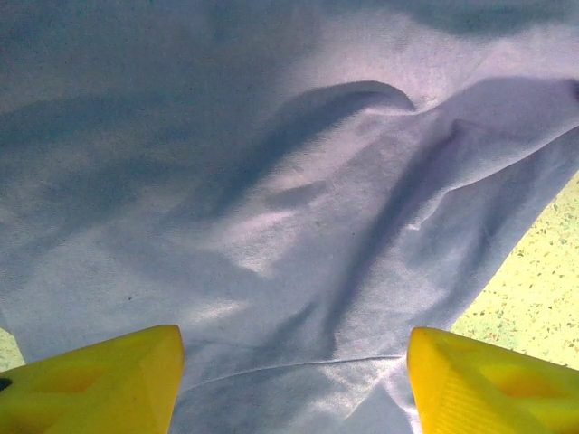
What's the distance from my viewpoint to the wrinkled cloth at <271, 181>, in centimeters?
~16.0 centimeters
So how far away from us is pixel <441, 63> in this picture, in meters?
~0.166 meters
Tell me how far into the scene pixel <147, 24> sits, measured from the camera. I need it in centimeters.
~13.8 centimeters
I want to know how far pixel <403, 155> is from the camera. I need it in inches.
~6.7 inches
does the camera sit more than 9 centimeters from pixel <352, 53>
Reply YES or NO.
YES
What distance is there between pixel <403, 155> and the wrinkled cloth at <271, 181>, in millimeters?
~66 millimeters
